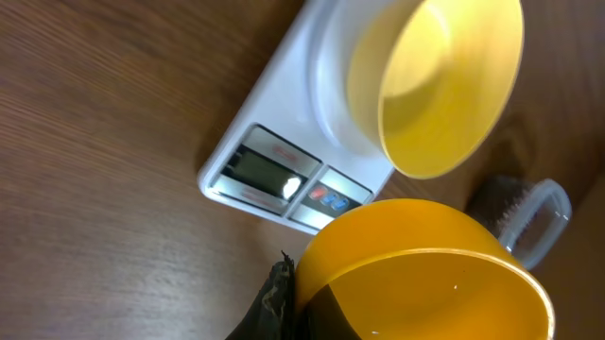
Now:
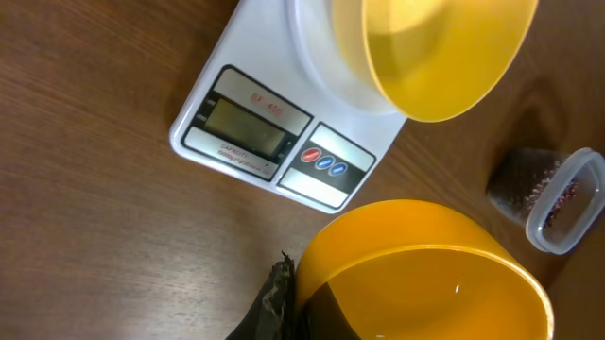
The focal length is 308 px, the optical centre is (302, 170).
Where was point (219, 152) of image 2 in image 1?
[241, 194]
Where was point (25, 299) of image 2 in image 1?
[60, 324]
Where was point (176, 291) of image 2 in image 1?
[190, 311]
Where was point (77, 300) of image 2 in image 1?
[104, 323]
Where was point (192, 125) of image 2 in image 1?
[221, 173]
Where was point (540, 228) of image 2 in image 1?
[509, 246]
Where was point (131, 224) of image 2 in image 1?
[158, 255]
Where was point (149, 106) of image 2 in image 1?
[182, 154]
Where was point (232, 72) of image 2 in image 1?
[259, 129]
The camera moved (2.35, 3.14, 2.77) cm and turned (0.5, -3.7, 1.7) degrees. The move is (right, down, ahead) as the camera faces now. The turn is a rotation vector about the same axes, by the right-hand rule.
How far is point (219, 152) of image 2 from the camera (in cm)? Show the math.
Match in image 1: (241, 194)
Lens distortion: small
With the camera's turn undone = (241, 194) rotated by (-0.5, 3.7, -1.7) degrees = (262, 198)
Shift in y = 198 − 152 = 46 px
Pixels from centre = 198 − 170 = 28 px
Depth = (focal length × move down − pixels from centre × move ahead) / shift = (308 × 3.14 − 28 × 2.77) / 46 = (967.12 − 77.56) / 46 = 889.56 / 46 = 19.3 cm
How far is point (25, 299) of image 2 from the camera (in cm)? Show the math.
Match in image 1: (60, 324)
Lens distortion: small
With the camera's turn undone = (60, 324) rotated by (-0.5, 3.7, -1.7) degrees = (94, 327)
Shift in x = 94 − 25 = 69 px
Pixels from centre = 94 − 302 = -208 px
Depth = (focal length × move right − pixels from centre × move ahead) / shift = (308 × 2.35 − (-208) × 2.77) / 69 = (723.8 − (-576.16)) / 69 = 1299.96 / 69 = 18.8 cm
